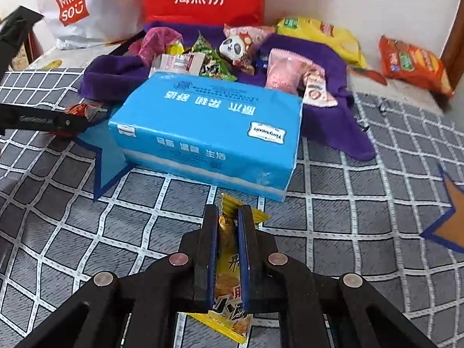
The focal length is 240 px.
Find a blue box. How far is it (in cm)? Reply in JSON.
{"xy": [213, 131], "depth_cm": 17.9}
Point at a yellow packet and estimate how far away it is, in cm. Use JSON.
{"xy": [313, 30], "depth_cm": 39.2}
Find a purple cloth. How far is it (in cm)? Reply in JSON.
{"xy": [110, 78], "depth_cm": 26.8}
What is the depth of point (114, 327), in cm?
4.9
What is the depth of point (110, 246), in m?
0.169
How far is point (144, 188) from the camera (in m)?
0.209
